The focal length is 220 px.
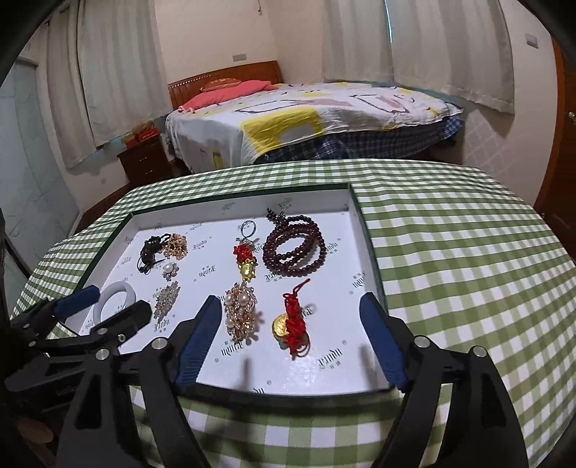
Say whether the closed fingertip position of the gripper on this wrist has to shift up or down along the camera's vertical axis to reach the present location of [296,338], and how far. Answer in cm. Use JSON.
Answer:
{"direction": "down", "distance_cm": 3.2}

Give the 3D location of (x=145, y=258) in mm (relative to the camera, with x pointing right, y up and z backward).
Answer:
(-177, -21, -228)

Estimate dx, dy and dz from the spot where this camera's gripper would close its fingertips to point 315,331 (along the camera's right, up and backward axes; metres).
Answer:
(0.017, -0.030, -0.024)

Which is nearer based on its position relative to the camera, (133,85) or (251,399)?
(251,399)

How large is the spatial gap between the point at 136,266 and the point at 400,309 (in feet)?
0.99

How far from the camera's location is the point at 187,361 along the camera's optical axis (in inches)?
2.73

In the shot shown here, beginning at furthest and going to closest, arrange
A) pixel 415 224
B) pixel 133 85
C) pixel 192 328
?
1. pixel 133 85
2. pixel 415 224
3. pixel 192 328

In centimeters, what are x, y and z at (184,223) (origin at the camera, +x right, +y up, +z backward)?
(-15.0, 2.5, -28.7)

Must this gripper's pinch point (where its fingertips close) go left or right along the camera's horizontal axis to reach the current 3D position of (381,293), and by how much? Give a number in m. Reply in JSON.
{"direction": "right", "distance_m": 0.057}

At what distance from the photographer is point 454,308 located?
0.467 feet

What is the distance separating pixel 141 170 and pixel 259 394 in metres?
2.25

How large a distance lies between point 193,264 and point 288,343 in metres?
0.14

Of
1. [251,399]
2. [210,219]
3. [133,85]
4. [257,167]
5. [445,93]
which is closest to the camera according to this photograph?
[251,399]

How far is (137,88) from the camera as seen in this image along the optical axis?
1.41m

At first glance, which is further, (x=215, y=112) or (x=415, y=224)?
(x=215, y=112)

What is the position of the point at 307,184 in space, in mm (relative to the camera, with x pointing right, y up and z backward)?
(28, 93, -351)

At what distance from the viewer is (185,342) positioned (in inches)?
2.90

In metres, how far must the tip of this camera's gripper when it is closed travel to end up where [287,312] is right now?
0.03

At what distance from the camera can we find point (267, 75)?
2.15 metres

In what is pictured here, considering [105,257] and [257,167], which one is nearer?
[105,257]

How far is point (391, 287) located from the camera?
174 mm

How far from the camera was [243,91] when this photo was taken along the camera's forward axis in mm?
1683

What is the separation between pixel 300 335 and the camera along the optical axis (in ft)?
0.48

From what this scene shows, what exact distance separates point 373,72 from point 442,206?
1680 millimetres

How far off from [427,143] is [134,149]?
2.27 meters

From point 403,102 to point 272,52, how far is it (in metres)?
2.27

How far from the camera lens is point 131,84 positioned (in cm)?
133.9
